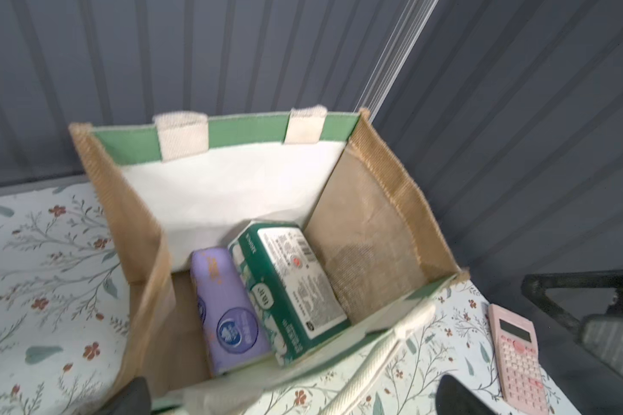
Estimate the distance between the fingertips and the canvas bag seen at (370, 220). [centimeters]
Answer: 22.0 cm
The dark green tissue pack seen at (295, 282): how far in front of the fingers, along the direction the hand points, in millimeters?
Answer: 187 mm
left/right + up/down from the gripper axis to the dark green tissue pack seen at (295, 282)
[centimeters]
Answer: right: 0.4 cm; down: 9.9 cm
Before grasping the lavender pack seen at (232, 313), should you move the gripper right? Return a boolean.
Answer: false
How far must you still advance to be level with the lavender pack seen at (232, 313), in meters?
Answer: 0.176 m
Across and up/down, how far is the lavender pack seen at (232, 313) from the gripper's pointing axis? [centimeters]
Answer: left: 6.3 cm; down: 12.9 cm
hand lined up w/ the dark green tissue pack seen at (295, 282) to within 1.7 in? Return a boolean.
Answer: false
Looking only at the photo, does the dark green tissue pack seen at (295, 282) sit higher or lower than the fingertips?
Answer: higher
